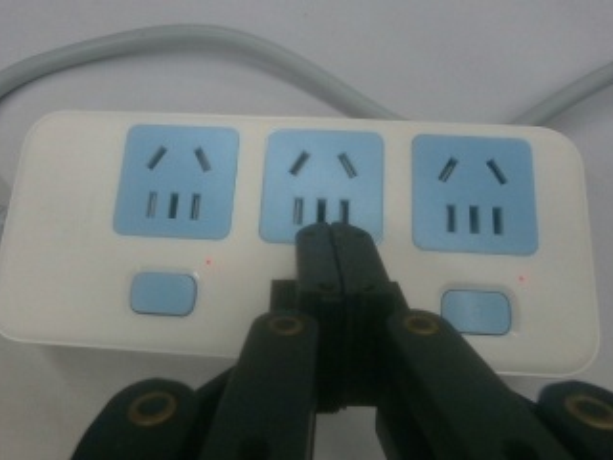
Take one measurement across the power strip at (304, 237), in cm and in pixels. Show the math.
Physical size ≈ 16.4 cm
Edges: (7, 219), (591, 255)
Size in pixels = sqrt((591 - 7)^2 + (255 - 219)^2) = 585 px
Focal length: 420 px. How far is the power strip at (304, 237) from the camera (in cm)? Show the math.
Distance from the camera = focal length * physical size / size in pixels = 420 * 16.4 / 585 = 11.8 cm
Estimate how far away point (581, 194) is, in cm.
11.5
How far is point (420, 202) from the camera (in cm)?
11.6
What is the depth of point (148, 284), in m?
0.114
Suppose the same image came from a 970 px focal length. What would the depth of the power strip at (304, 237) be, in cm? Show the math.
Distance from the camera = focal length * physical size / size in pixels = 970 * 16.4 / 585 = 27.2 cm
